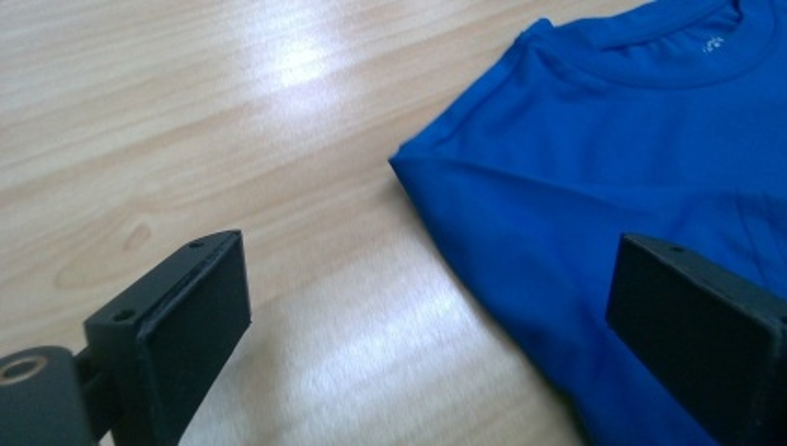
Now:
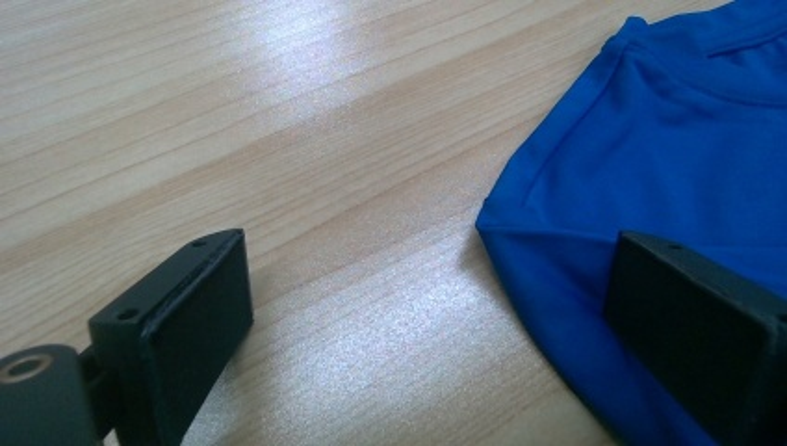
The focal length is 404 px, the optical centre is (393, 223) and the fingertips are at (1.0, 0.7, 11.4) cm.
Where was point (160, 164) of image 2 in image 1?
[147, 124]
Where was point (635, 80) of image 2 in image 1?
[536, 65]
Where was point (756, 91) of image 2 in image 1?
[637, 76]
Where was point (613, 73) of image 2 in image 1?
[519, 59]
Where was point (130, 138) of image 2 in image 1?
[124, 105]
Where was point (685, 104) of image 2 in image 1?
[578, 85]
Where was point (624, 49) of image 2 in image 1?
[528, 40]
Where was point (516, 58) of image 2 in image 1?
[447, 51]
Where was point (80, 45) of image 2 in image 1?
[86, 36]
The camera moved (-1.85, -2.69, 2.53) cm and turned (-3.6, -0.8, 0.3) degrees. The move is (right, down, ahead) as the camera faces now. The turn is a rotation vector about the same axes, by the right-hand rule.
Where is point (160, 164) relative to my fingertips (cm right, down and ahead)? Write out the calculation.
Match in image 1: (147, 124)
Lens distortion: small
Corrected for the turn = (147, 124) rotated by (3.6, 0.8, -0.3) degrees = (150, 99)
Shift in y = 99 - 164 = -65 px
Pixels from centre = 99 - 223 = -124 px
Depth = (focal length * move down - pixels from centre * move ahead) / shift = (404 * (-2.69) - (-124) * 2.53) / (-65) = (-1086.76 - (-313.72)) / (-65) = -773.04 / (-65) = 11.9 cm
Right of the camera = (x - centre x) * depth / focal length = (160 - 393) * 11.9 / 404 = -6.9 cm
Down from the camera = (y - centre y) * depth / focal length = (164 - 223) * 11.9 / 404 = -1.7 cm
Offset = (right, down, depth) - fingertips = (-6.9, -1.7, 11.9) - (1.0, 0.7, 11.4) = (-7.9, -2.4, 0.5) cm
Would closing now pinch that exact spot? no
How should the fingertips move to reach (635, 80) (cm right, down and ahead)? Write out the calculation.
Match in image 1: (536, 65)
Lens distortion: small
Corrected for the turn = (536, 65) rotated by (3.6, 0.8, -0.3) degrees = (545, 33)
Shift in x = 545 - 635 = -90 px
Pixels from centre = 545 - 393 = 152 px
Depth = (focal length * move right - pixels from centre * move ahead) / shift = (404 * (-1.85) - 152 * 2.53) / (-90) = (-747.4 - 384.56) / (-90) = -1131.96 / (-90) = 12.6 cm
Right of the camera = (x - centre x) * depth / focal length = (635 - 393) * 12.6 / 404 = 7.5 cm
Down from the camera = (y - centre y) * depth / focal length = (80 - 223) * 12.6 / 404 = -4.5 cm
Offset = (right, down, depth) - fingertips = (7.5, -4.5, 12.6) - (1.0, 0.7, 11.4) = (6.5, -5.2, 1.2) cm
Would closing now pinch that exact spot? no
